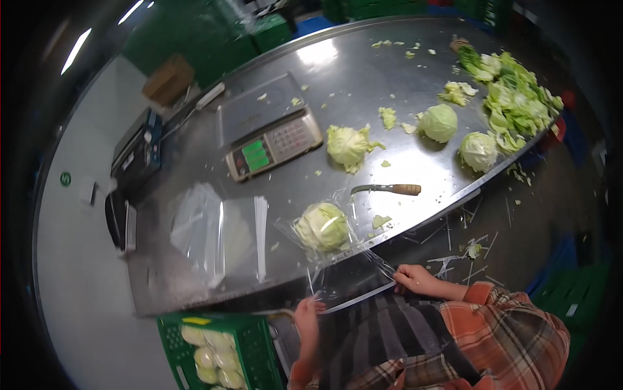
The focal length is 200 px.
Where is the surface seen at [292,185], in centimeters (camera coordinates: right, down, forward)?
(-7.5, -4.0, 62.6)

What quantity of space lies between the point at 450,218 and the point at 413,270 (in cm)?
104.4

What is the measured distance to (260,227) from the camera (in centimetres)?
60.4

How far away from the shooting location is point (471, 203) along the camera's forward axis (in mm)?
1141

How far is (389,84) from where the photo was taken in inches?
26.56

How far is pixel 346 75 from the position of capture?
733 millimetres

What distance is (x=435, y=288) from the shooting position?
33.4 centimetres

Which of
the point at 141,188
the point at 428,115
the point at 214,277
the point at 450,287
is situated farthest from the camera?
the point at 141,188

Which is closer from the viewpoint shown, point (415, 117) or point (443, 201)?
point (443, 201)

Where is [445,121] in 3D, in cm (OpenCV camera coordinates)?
(37.6, -22.4, 45.8)

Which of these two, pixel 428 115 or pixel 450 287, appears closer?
pixel 450 287

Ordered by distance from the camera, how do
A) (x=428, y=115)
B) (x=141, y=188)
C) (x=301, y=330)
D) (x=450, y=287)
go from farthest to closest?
1. (x=141, y=188)
2. (x=428, y=115)
3. (x=301, y=330)
4. (x=450, y=287)

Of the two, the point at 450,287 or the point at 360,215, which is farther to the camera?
the point at 360,215

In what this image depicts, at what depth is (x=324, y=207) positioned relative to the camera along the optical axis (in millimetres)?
465

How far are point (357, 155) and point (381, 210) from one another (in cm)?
16.6

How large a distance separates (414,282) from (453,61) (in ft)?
3.387

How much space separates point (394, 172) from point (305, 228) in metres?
0.315

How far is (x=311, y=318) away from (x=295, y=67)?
1010 millimetres

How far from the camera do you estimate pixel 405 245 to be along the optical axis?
1.196 meters

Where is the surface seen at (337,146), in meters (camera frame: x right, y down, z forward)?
(0.059, -0.145, 0.541)

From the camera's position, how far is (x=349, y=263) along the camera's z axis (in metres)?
1.148

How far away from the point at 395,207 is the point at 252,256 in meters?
0.451

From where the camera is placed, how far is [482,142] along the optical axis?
1.335 ft
